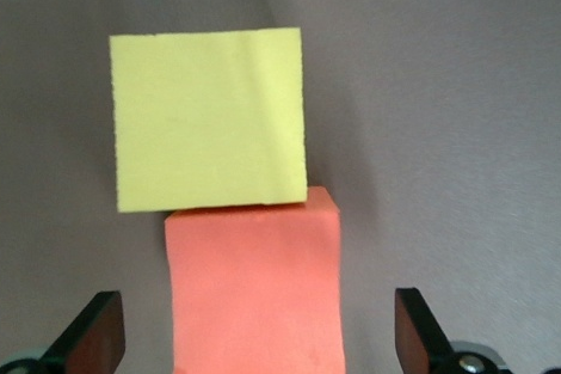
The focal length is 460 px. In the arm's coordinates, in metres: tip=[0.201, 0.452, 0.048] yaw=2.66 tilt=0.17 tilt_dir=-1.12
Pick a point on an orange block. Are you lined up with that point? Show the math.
Orange block: at (254, 269)
Going straight down, the gripper lands at: (260, 296)
Offset right in the image ≈ 0.002 m
Offset up in the image ≈ 0.014 m
Image right, in the arm's axes = (cos(yaw), sin(yaw)) = (cos(2.66), sin(2.66)) = (-0.886, 0.463)
Image up, in the arm's axes = (-sin(yaw), cos(yaw)) = (-0.463, -0.886)
Move = offset right × image right + offset up × image up = 0.002 × (-0.886, 0.463) + 0.014 × (-0.463, -0.886) = (-0.008, -0.011) m
New position = tip + move = (0.201, 0.452) + (-0.008, -0.011) = (0.193, 0.441) m
Length of the move = √((-0.008)² + (-0.011)²) = 0.014 m
Lined up (within 0.02 m)? 0.014 < 0.02, so yes
